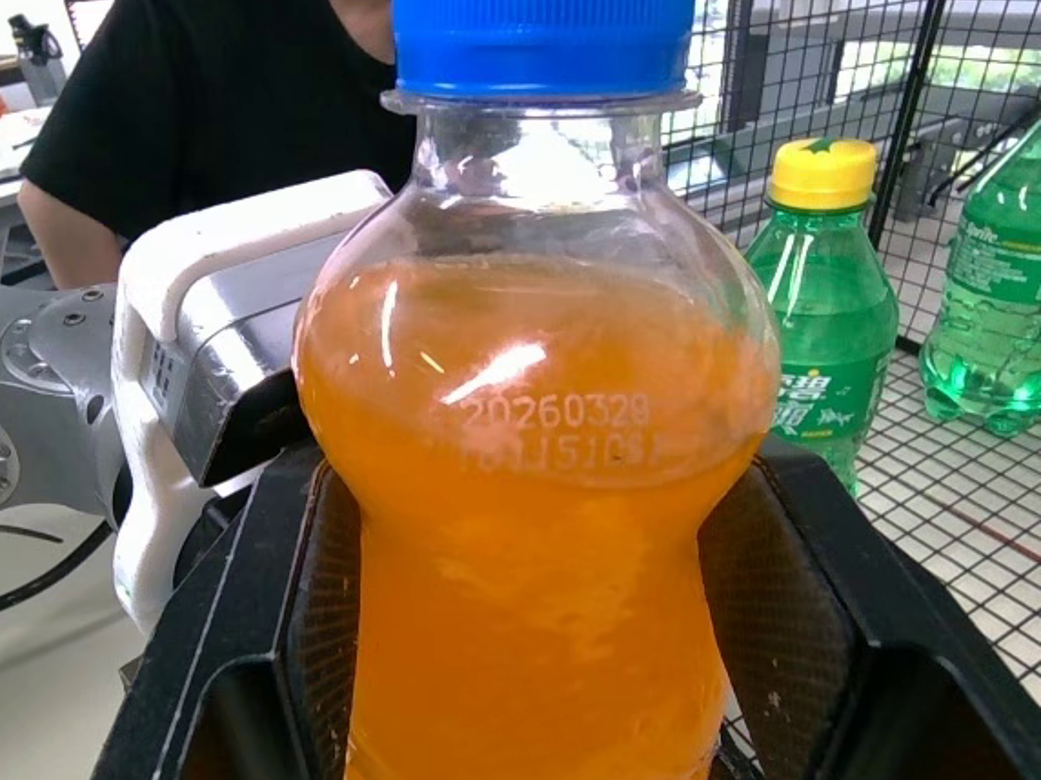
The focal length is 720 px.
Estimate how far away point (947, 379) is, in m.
0.35
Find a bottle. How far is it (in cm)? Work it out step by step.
Position in the image: (537, 350)
Endpoints: (310, 421), (768, 421)
Size in pixels = 768 - 310 = 458 px
Real size ≈ 4.8 cm
Depth = focal length × real size / size in pixels = 720 × 4.8 / 458 = 7.5 cm
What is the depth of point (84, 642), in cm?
28.8
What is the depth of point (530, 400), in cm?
6.9
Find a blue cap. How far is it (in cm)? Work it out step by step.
Position in the image: (468, 40)
Endpoints: (395, 42), (688, 42)
Size in pixels = 688 - 395 = 293 px
Real size ≈ 2.7 cm
Depth = focal length × real size / size in pixels = 720 × 2.7 / 293 = 6.6 cm
